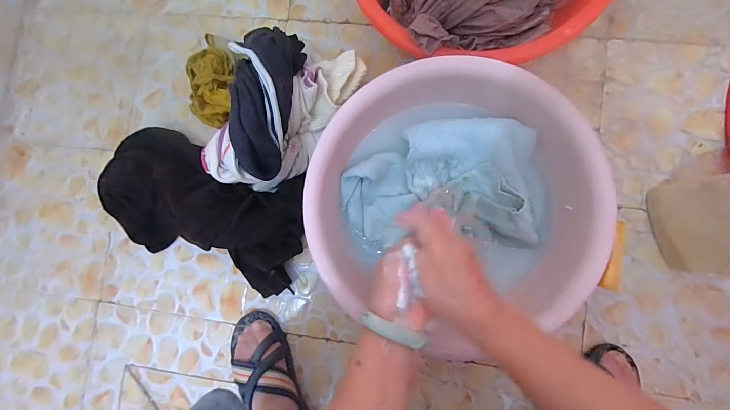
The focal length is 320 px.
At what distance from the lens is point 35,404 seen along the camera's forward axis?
607 millimetres

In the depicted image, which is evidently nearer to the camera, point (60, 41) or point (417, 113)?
point (417, 113)

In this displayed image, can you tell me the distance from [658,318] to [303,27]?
798mm

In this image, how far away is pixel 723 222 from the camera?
41.3cm

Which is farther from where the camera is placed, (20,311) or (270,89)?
(20,311)

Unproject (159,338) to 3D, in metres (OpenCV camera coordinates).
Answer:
(-0.393, 0.255, 0.604)

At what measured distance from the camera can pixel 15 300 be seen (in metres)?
0.632

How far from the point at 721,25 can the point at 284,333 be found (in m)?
0.912

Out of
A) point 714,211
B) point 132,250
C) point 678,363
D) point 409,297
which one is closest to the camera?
point 409,297

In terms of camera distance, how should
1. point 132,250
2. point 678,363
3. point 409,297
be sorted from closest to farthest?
point 409,297, point 678,363, point 132,250

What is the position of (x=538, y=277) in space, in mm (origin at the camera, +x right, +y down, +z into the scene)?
(245, 102, 445)

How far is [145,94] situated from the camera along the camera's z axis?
64.3cm

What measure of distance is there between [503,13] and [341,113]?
263 millimetres

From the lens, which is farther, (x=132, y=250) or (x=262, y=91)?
(x=132, y=250)

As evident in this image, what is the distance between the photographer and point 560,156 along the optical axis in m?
0.445

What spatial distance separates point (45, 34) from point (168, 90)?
0.324 m

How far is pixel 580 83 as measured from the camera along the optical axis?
562 millimetres

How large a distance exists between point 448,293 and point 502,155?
258mm

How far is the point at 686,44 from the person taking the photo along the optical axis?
53.1cm

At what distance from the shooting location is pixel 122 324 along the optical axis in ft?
1.999

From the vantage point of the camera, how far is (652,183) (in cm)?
52.5

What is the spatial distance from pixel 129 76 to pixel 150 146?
19.0cm

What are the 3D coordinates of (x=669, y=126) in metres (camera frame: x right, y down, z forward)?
(0.512, -0.131, 0.531)
